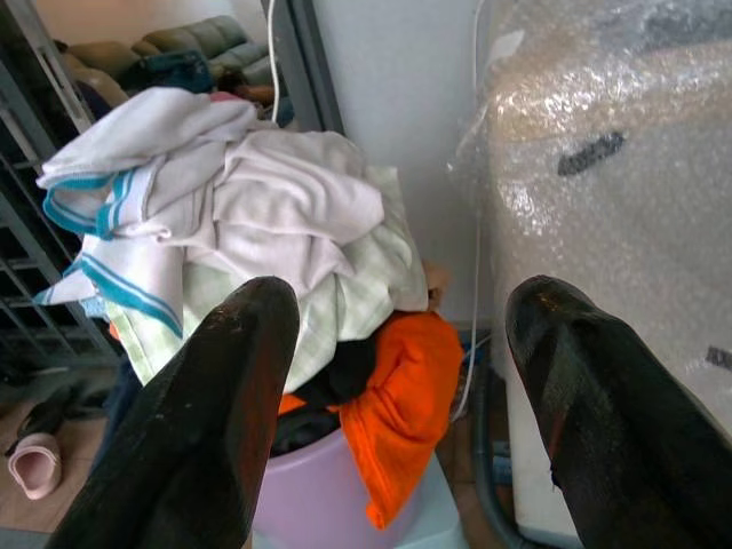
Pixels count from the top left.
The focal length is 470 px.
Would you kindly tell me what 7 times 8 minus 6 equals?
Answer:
It equals 50.
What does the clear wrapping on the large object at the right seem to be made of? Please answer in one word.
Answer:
Plastic
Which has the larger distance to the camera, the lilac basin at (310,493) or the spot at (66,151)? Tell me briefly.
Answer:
Probably the lilac basin at (310,493).
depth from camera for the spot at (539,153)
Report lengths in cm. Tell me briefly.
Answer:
About 41 cm from the camera.
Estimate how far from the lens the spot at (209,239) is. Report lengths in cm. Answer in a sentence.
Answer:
It's roughly 35 cm from the lens.
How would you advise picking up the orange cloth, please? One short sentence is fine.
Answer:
Pinch its loose hanging part and pull gently so the pile on top doesn't topple.
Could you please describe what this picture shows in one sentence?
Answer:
Two dark gripper fingers are in front of a heaped container of laundry, with a large bubble-wrapped object standing on the right.
